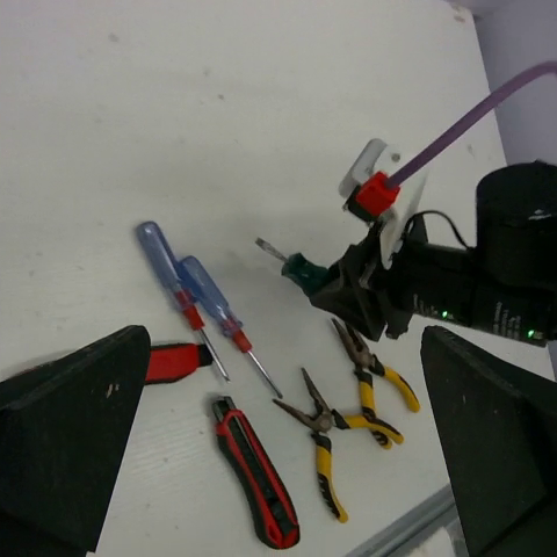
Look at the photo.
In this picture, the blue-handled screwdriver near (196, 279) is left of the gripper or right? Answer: Left
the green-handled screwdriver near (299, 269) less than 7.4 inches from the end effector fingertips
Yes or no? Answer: No
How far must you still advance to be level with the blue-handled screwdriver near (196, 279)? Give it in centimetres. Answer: ~17.4 centimetres
